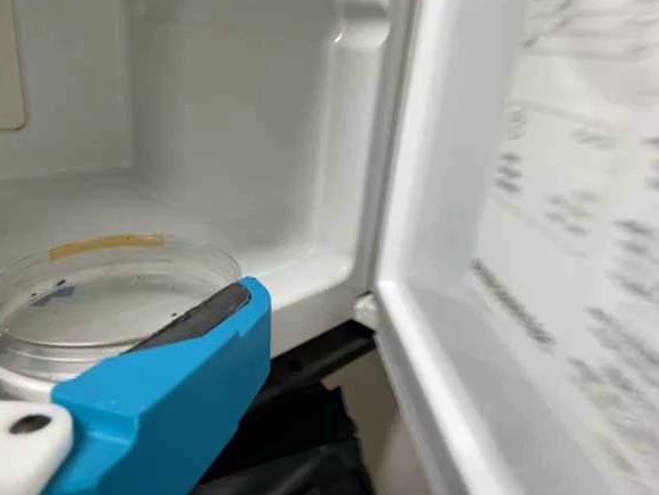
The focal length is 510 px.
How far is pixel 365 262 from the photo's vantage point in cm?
23.1

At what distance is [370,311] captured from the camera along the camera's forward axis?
23.1 centimetres

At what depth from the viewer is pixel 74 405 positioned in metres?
0.081

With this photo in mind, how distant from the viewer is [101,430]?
0.263 ft

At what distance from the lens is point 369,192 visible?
0.219 metres

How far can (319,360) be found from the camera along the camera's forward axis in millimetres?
222

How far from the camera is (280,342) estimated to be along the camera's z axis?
8.12 inches
